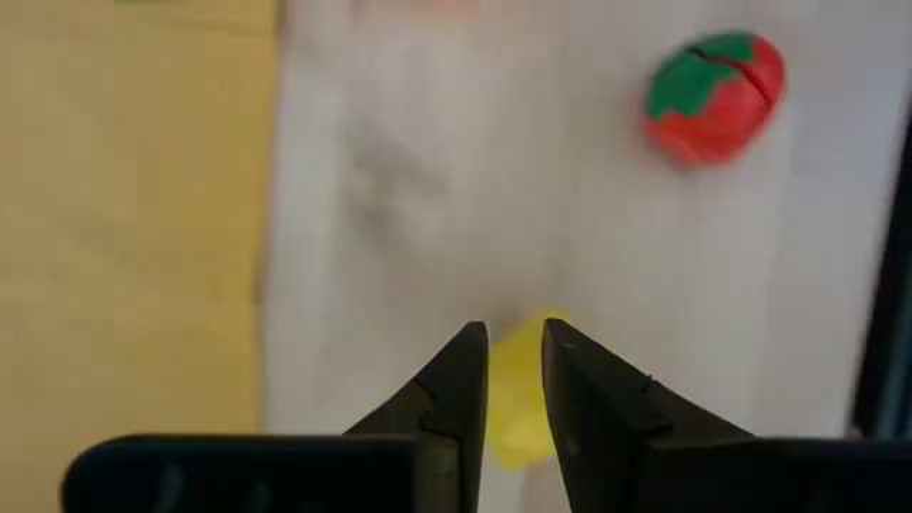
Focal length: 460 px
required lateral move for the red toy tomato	right
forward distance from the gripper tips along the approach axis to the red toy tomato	60 mm
